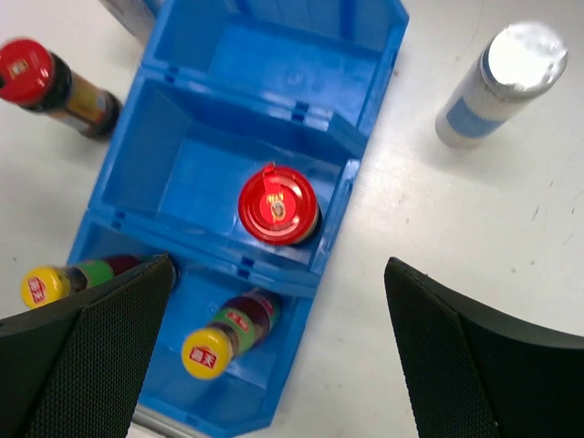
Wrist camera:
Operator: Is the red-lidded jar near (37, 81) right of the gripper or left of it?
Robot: Left
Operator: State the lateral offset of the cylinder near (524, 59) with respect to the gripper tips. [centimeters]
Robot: Right by 18.4 centimeters
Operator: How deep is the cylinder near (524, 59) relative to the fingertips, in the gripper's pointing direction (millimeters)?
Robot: About 190 millimeters
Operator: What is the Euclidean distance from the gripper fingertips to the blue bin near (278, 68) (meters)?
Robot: About 0.369 meters
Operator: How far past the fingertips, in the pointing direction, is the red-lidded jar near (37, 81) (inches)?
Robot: About 9.4 inches
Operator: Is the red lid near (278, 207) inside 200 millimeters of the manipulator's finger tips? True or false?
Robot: True
